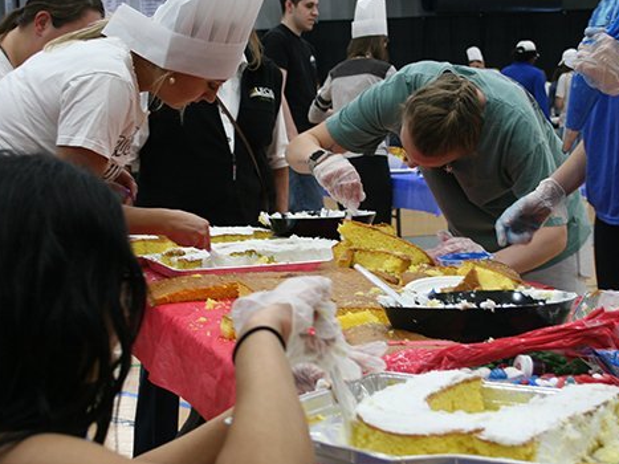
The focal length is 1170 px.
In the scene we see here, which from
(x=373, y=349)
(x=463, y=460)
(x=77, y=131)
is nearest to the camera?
(x=463, y=460)

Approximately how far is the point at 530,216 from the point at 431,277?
0.36 metres

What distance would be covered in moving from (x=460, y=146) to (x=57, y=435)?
1.68 metres

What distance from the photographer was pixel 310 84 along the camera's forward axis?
592 centimetres

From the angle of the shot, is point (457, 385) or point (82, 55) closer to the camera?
point (457, 385)

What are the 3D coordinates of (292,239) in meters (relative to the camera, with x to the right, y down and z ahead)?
(-0.04, 0.02, 2.87)

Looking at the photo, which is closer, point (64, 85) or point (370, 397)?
point (370, 397)

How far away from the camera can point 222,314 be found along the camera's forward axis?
204 cm

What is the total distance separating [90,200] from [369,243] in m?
1.55

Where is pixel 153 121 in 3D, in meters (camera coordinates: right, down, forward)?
(-0.45, -0.32, 3.40)

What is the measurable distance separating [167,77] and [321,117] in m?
3.29

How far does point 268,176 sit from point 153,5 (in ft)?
47.5

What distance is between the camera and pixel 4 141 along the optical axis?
100 inches

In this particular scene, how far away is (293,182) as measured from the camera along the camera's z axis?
19.3 ft

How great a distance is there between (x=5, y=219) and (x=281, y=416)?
1.07 feet

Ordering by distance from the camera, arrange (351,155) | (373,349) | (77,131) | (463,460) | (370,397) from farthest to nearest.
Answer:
1. (351,155)
2. (77,131)
3. (373,349)
4. (370,397)
5. (463,460)

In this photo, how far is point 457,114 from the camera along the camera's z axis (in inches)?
102

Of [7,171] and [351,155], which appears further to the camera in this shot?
[351,155]

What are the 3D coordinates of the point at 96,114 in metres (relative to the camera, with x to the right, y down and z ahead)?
(-0.44, -0.24, 2.40)

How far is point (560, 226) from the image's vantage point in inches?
101

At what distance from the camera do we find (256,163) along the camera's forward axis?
3.65 meters

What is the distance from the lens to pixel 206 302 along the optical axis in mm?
2229

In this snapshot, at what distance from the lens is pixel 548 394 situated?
1328 mm
